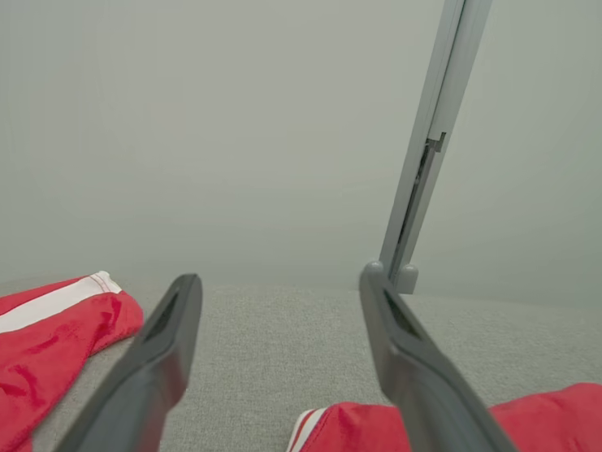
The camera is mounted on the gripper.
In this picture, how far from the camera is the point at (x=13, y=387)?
Roughly 25.7 cm.

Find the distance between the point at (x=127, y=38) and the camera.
Estimated at 59.6 cm.

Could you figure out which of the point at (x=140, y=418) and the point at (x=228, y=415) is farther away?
I'd go with the point at (x=228, y=415).

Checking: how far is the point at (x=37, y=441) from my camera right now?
The depth is 23.0 cm.

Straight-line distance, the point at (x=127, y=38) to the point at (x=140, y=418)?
Roughly 65.6 cm in a straight line.

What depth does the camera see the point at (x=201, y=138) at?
Close to 66.3 cm.

